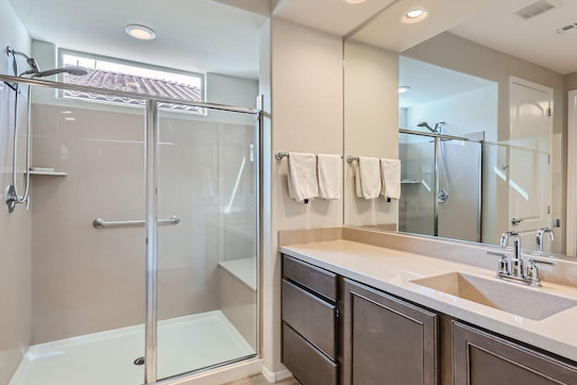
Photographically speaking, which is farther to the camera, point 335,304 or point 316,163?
point 316,163

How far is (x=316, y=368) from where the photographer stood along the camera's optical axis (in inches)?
64.8

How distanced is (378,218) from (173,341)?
1819 millimetres

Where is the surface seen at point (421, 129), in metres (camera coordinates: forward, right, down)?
(2.04, 0.89, -0.43)

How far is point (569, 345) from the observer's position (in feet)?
2.43

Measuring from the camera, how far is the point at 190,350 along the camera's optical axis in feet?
7.34

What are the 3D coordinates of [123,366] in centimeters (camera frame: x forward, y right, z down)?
(210, -116, 122)

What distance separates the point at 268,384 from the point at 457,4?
2.58 meters

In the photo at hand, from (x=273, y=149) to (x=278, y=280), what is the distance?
0.88 metres

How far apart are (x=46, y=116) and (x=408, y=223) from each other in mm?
2775

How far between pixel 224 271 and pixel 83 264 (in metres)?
1.15

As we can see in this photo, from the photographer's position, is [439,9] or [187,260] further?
[187,260]

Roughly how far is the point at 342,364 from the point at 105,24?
262 cm

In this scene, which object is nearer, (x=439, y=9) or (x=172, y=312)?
(x=439, y=9)

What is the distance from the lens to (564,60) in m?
1.35

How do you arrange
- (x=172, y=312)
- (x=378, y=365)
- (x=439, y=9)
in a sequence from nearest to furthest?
(x=378, y=365) → (x=439, y=9) → (x=172, y=312)

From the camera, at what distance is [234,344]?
232 cm

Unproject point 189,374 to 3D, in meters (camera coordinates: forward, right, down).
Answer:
(1.93, -0.64, 1.17)

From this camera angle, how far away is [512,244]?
146cm

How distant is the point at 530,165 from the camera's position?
1.48 metres

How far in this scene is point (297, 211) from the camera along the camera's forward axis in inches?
82.7

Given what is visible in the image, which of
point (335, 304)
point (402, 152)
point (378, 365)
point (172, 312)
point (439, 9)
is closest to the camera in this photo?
point (378, 365)

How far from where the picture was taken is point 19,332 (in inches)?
79.6
